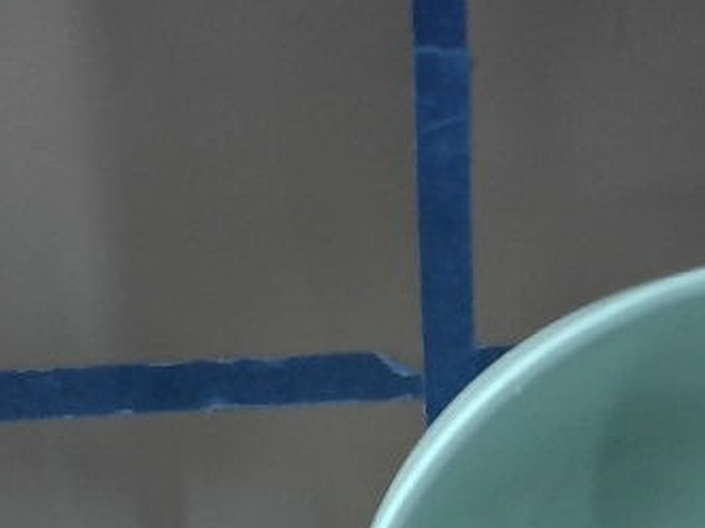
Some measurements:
- is the camera less than 300 mm away from pixel (384, 303)
- yes
- Tell me how far it is between pixel (384, 303) and pixel (363, 326). In mm, please. Reply in plain English.
- distance from pixel (384, 303) to pixel (363, 326) is roughly 6 mm
- So how far away from us is pixel (77, 501) in this picture? In mm, please. Reply in plain English.
- Pixel (77, 501) appears at a camera distance of 182 mm.
- Can you tell how far pixel (554, 384) is from the camera? In mm, please. Reply in plain English.
- From the lens, pixel (554, 384) is about 165 mm away.
- What is the depth value of pixel (682, 518)? In mm, please. Reply in plain English.
- The distance between the lens and pixel (682, 518) is 182 mm.
- Please tell me the depth of pixel (299, 9) as seen from the camera. In mm, please. Reply in plain English.
- Pixel (299, 9) appears at a camera distance of 178 mm.
- I'm wondering how far pixel (77, 501) is from pixel (299, 9). In mm, please. Reply in plain English.
- Measured in 3D, the distance from pixel (299, 9) to pixel (77, 501) is 99 mm.
